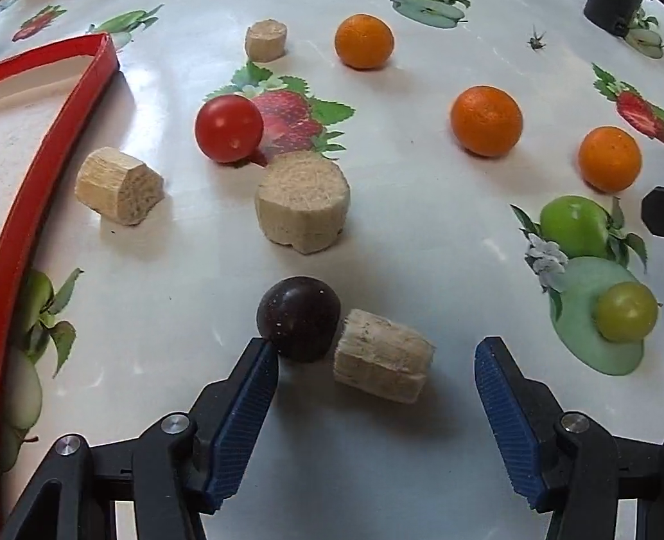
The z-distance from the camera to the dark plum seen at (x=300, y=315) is 120 mm.
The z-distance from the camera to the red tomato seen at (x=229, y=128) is 157 mm.
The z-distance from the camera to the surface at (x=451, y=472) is 115 mm.
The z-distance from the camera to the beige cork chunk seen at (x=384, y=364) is 110 mm.
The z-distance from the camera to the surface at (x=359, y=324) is 117 mm.
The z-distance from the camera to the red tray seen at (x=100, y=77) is 186 mm.
